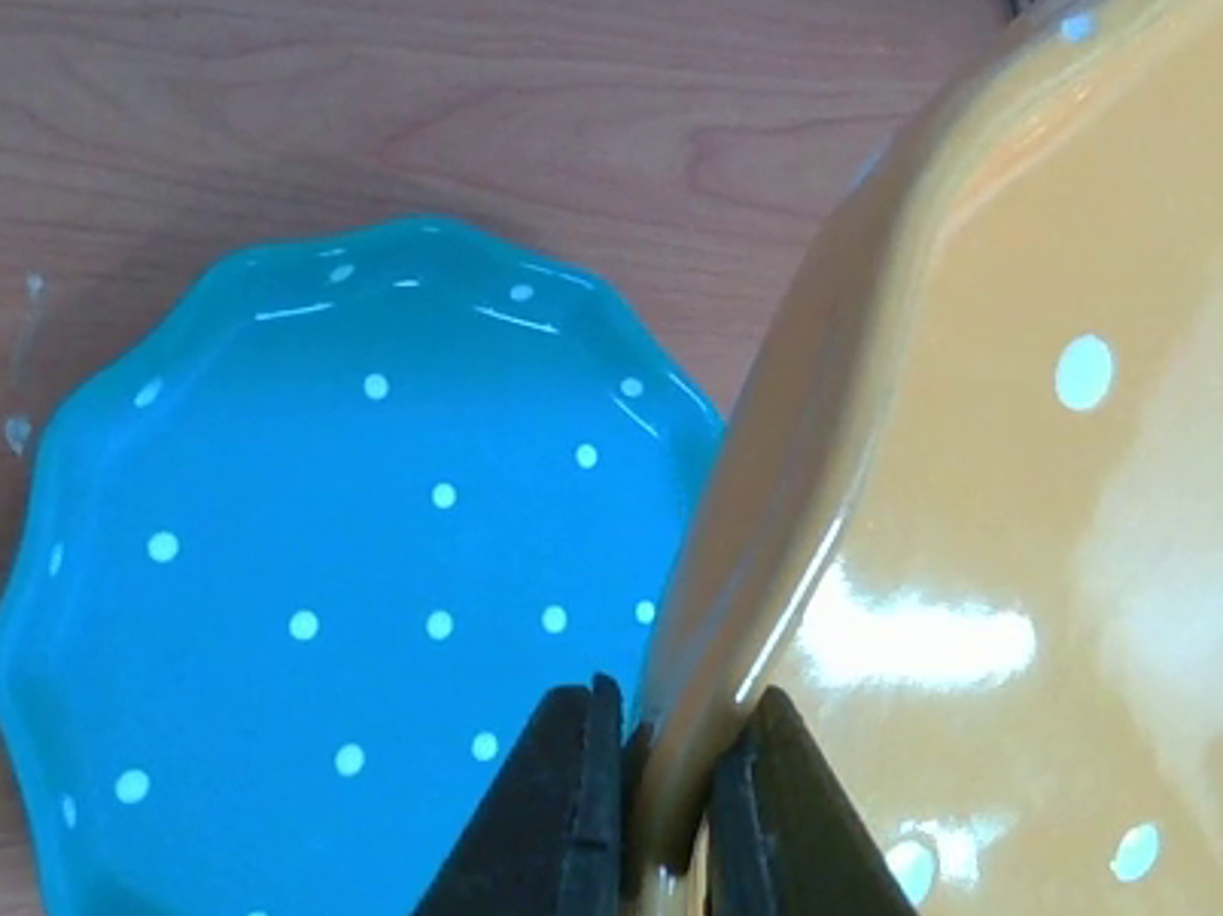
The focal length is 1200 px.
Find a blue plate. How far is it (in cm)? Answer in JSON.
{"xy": [375, 503], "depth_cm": 29.7}
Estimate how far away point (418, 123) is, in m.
0.335
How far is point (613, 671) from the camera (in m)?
0.326
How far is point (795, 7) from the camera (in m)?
0.431
